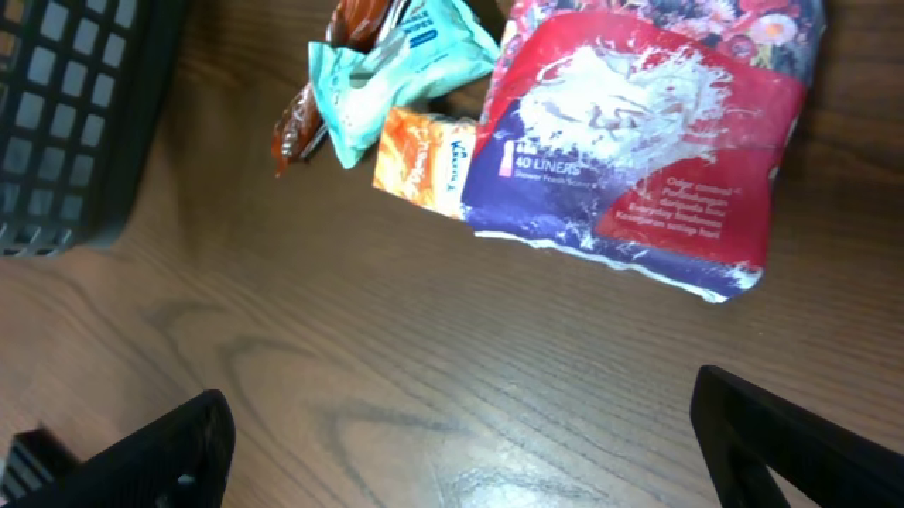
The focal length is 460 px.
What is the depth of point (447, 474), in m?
0.266
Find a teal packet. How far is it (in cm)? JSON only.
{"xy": [403, 71], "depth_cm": 26.6}
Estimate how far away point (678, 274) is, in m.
0.183
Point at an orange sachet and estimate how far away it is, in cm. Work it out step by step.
Position in the image: (423, 160)
Edge pixels: (414, 204), (433, 114)
Apparent size = √((433 - 414)² + (204 - 114)²) = 92 px
Real size ≈ 5.2 cm
Distance = focal length · real size / apparent size = 460 · 5.2 / 92 = 26.0 cm
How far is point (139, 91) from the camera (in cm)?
41.6
